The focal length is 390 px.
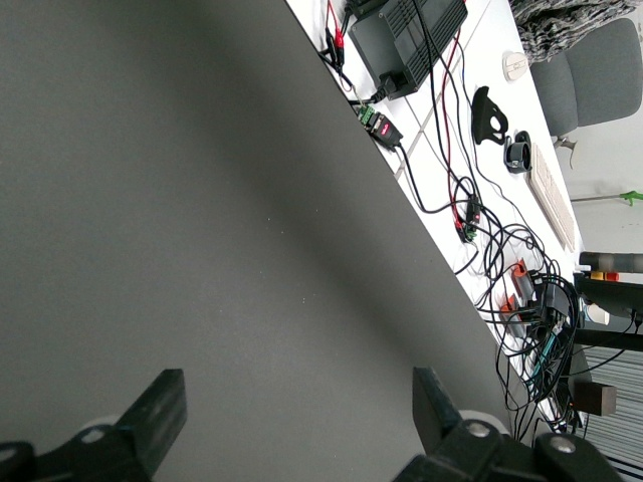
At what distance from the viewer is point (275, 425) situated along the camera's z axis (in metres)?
0.433

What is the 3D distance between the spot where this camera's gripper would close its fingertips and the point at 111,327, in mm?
225

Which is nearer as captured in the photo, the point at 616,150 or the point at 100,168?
the point at 100,168

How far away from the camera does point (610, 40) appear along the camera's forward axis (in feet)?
5.325

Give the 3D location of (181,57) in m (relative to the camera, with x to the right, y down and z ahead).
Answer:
(-0.134, -0.175, 0.361)

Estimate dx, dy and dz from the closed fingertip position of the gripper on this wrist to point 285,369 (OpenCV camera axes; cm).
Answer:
(-3.4, 7.9, 28.0)

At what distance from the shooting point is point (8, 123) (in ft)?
0.895

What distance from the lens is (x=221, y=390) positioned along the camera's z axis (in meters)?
0.387

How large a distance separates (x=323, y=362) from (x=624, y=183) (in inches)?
99.75

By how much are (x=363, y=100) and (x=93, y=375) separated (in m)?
0.454

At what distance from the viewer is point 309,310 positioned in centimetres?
47.1

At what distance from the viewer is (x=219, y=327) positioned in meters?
0.386

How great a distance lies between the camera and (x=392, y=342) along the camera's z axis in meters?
0.586

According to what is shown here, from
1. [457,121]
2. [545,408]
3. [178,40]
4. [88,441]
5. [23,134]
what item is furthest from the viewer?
[545,408]

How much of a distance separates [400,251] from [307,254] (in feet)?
0.629

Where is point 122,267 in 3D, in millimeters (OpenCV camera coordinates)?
(-170, 19, 324)

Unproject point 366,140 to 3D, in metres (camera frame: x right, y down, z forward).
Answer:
(0.058, -0.148, 0.548)

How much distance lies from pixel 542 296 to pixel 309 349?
29.95 inches

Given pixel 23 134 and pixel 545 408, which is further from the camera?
pixel 545 408

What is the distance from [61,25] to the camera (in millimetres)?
295

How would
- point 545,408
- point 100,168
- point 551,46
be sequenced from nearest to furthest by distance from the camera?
point 100,168
point 545,408
point 551,46

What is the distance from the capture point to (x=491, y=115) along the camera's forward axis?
2.799 ft

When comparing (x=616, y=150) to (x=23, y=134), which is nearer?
(x=23, y=134)

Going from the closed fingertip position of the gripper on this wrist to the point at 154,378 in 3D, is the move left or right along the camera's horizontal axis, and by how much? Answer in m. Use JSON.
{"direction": "left", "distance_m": 0.140}

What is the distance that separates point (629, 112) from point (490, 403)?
1.665m

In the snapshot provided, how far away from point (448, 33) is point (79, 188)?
0.576 metres

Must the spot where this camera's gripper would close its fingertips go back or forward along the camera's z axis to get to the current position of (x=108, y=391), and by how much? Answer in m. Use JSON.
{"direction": "forward", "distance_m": 0.151}
